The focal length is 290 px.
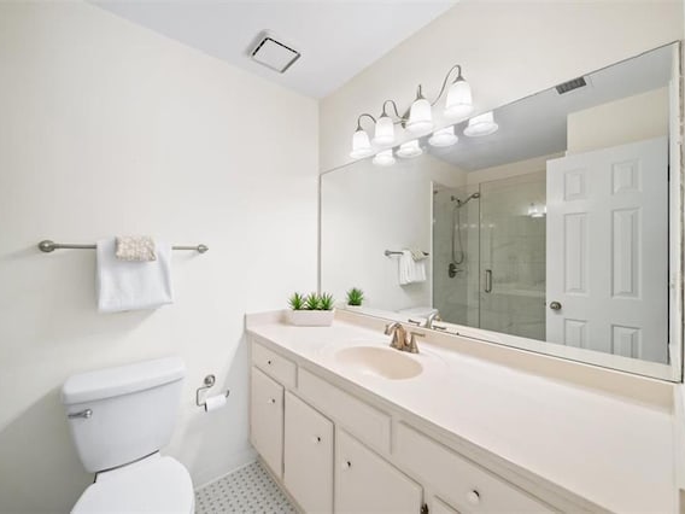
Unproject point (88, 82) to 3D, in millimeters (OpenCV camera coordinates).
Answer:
(-1148, -786, 1255)

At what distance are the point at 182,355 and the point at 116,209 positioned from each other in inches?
31.2

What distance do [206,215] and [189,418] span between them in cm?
110

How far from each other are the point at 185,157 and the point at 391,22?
1.25 metres

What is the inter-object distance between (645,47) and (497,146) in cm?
47

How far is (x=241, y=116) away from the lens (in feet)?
5.64

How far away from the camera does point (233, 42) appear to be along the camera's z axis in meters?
1.50

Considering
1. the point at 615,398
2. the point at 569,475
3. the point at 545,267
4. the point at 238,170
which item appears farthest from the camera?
the point at 238,170

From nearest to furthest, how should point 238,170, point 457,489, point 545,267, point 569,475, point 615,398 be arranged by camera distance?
point 569,475 < point 457,489 < point 615,398 < point 545,267 < point 238,170

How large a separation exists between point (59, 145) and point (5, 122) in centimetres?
16

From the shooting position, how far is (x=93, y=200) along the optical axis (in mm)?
1260

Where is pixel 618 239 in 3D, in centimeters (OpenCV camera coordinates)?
(90, -6, 97)

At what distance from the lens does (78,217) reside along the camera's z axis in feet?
4.03

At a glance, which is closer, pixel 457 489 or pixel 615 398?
pixel 457 489

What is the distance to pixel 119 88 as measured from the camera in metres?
1.33

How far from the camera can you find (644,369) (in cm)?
92

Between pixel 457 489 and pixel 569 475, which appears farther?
pixel 457 489

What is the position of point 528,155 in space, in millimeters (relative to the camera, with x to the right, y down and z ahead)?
(737, -405, 1162)

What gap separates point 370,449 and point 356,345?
0.51 meters

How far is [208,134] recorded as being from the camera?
1.59 m

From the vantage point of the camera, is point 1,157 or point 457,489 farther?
point 1,157

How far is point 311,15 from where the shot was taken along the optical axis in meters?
1.34

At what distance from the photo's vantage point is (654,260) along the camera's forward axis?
2.99 ft
